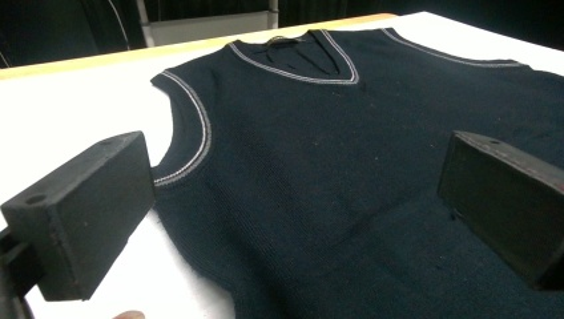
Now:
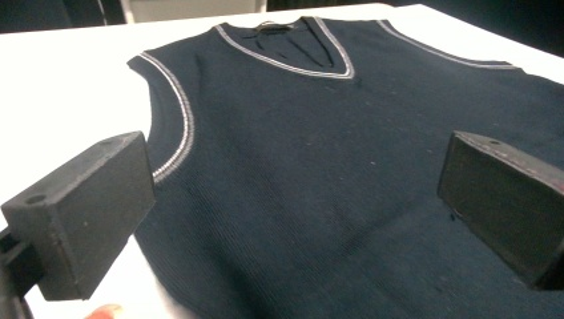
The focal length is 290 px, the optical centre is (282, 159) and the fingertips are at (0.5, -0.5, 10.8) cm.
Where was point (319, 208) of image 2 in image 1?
[326, 198]
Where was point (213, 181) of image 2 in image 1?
[229, 177]
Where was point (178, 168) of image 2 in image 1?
[198, 167]
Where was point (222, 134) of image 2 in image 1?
[236, 138]
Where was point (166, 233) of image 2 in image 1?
[189, 220]
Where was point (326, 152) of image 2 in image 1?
[332, 150]
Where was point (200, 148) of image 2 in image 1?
[217, 150]
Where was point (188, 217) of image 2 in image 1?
[207, 207]
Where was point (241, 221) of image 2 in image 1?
[254, 210]
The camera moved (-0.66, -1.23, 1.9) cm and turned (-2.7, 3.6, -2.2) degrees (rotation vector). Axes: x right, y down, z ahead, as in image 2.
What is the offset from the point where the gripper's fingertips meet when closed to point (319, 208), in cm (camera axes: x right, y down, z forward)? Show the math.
Same point in image 1: (326, 198)
Lens distortion: small
Corrected for the turn = (326, 198) rotated by (2.7, -3.6, 2.2) degrees = (306, 185)
Parallax in y = 185 - 208 = -23 px
Pixels from centre = 185 - 159 = 26 px
Depth = (focal length * move down - pixels from centre * move ahead) / parallax = (290 * (-1.23) - 26 * 1.9) / (-23) = (-356.7 - 49.4) / (-23) = -406.1 / (-23) = 17.7 cm
Right of the camera = (x - centre x) * depth / focal length = (319 - 282) * 17.7 / 290 = 2.3 cm
Down from the camera = (y - centre y) * depth / focal length = (208 - 159) * 17.7 / 290 = 3.0 cm
From the fingertips = (right, down, depth) - fingertips = (2.3, 3.0, 17.7) - (0.5, -0.5, 10.8) = (1.8, 3.5, 6.9) cm
Between the fingers? no
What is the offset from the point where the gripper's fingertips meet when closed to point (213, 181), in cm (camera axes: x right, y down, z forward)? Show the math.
Same point in image 1: (229, 177)
Lens distortion: small
Corrected for the turn = (229, 177) rotated by (2.7, -3.6, 2.2) degrees = (210, 161)
Parallax in y = 161 - 181 = -20 px
Pixels from centre = 161 - 159 = 2 px
Depth = (focal length * move down - pixels from centre * move ahead) / parallax = (290 * (-1.23) - 2 * 1.9) / (-20) = (-356.7 - 3.8) / (-20) = -360.5 / (-20) = 18.0 cm
Right of the camera = (x - centre x) * depth / focal length = (213 - 282) * 18.0 / 290 = -4.3 cm
Down from the camera = (y - centre y) * depth / focal length = (181 - 159) * 18.0 / 290 = 1.4 cm
From the fingertips = (right, down, depth) - fingertips = (-4.3, 1.4, 18.0) - (0.5, -0.5, 10.8) = (-4.8, 1.9, 7.2) cm
Between the fingers? no
